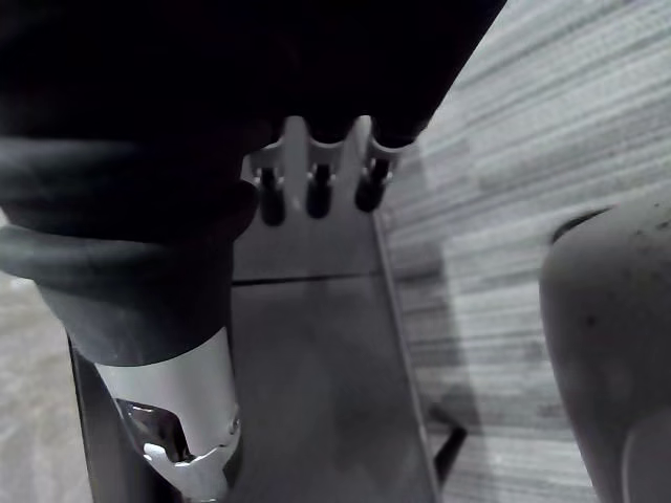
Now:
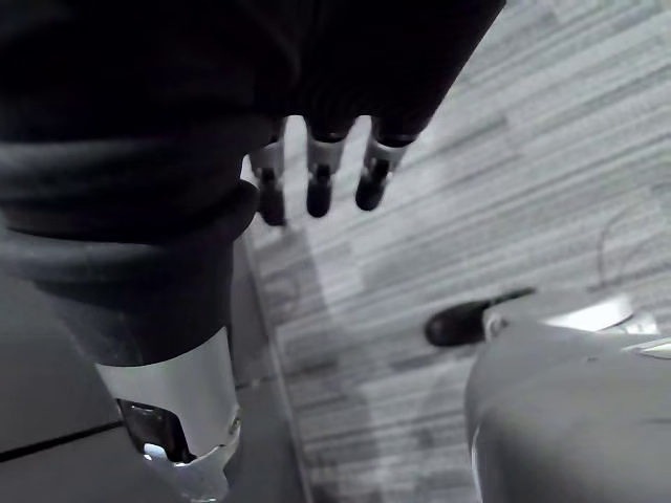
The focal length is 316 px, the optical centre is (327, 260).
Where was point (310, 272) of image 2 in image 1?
[418, 178]
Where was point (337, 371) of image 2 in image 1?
[439, 281]
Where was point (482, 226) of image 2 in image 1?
[655, 110]
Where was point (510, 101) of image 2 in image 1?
out of view
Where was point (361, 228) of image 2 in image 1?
[483, 122]
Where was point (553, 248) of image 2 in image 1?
out of view
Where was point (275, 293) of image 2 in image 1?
hidden
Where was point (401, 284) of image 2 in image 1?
[528, 187]
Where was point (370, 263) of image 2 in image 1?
[491, 163]
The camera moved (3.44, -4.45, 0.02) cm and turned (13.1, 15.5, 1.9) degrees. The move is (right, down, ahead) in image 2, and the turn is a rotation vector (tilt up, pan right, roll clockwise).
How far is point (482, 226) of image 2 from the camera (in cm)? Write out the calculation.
In image 1: (655, 110)
Lens distortion: too large to triangulate
Estimated depth ≈ 56.2 cm
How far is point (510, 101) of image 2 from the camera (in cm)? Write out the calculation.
In image 1: out of view, so can't triangulate
Estimated depth ≈ 56.9 cm
